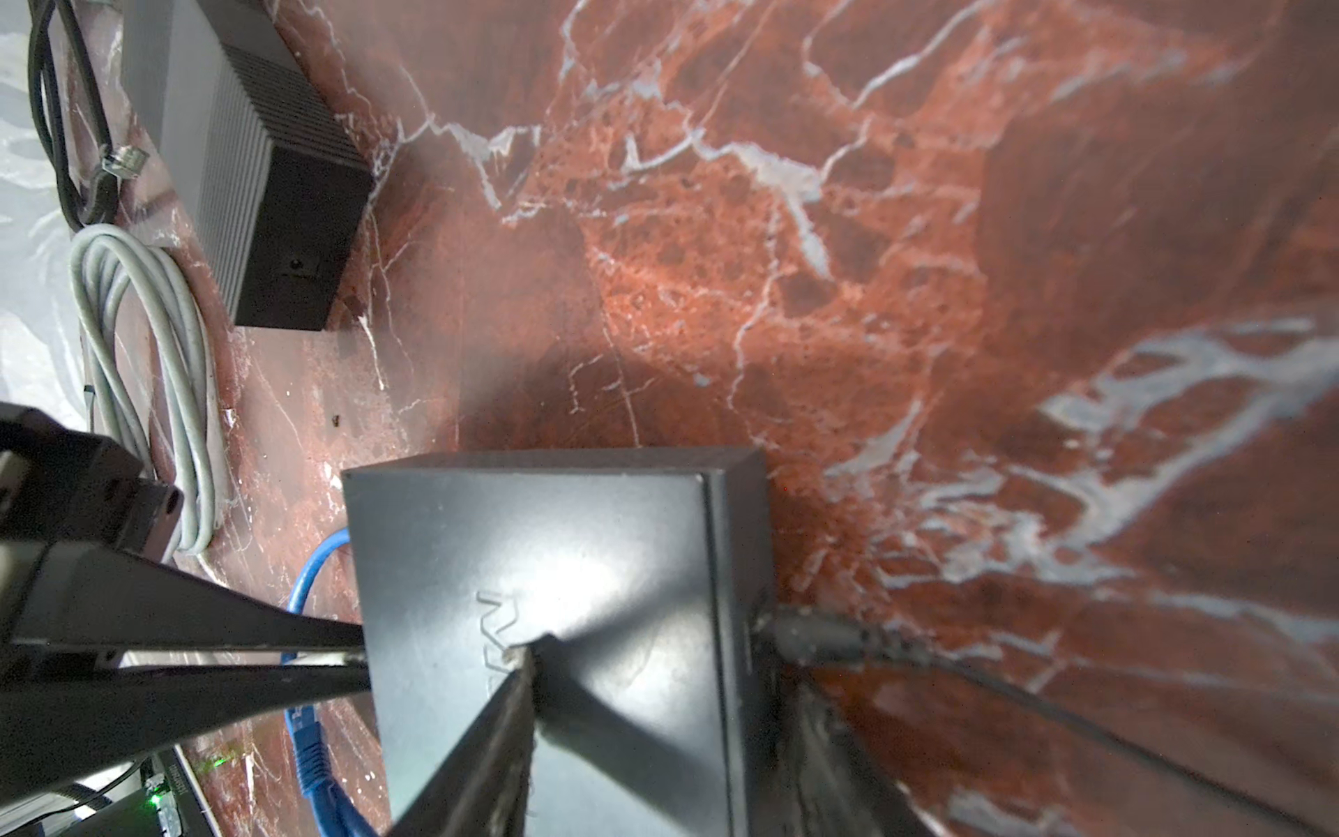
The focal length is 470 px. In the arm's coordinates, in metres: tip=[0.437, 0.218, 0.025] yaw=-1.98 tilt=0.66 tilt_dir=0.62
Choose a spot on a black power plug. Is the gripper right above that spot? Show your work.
Black power plug: at (811, 639)
Going straight down, the gripper lands at: (647, 691)
Offset right in the image ≈ 0.030 m
Offset up in the image ≈ 0.017 m
Image right, in the arm's axes = (cos(yaw), sin(yaw)) = (cos(-1.98), sin(-1.98)) = (-0.398, -0.917)
Image up, in the arm's axes = (-sin(yaw), cos(yaw)) = (0.917, -0.398)
Move = offset right · image right + offset up · image up = 0.030 · (-0.398, -0.917) + 0.017 · (0.917, -0.398) = (0.004, -0.034) m
New position = tip + move = (0.437, 0.218) + (0.004, -0.034) = (0.441, 0.184) m
Distance to move = √(0.004² + (-0.034)²) = 0.034 m
Lined up (within 0.02 m)? 0.034 ≥ 0.02, so no
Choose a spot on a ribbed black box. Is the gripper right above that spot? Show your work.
Ribbed black box: at (275, 204)
Going straight down, the gripper lands at: (647, 691)
Offset right in the image ≈ -0.130 m
Offset up in the image ≈ 0.105 m
Image right, in the arm's axes = (cos(yaw), sin(yaw)) = (cos(-1.98), sin(-1.98)) = (-0.398, -0.917)
Image up, in the arm's axes = (-sin(yaw), cos(yaw)) = (0.917, -0.398)
Move = offset right · image right + offset up · image up = -0.130 · (-0.398, -0.917) + 0.105 · (0.917, -0.398) = (0.148, 0.077) m
New position = tip + move = (0.437, 0.218) + (0.148, 0.077) = (0.585, 0.295) m
Distance to move = √(0.148² + 0.077²) = 0.167 m
Lined up (within 0.02 m)? 0.167 ≥ 0.02, so no
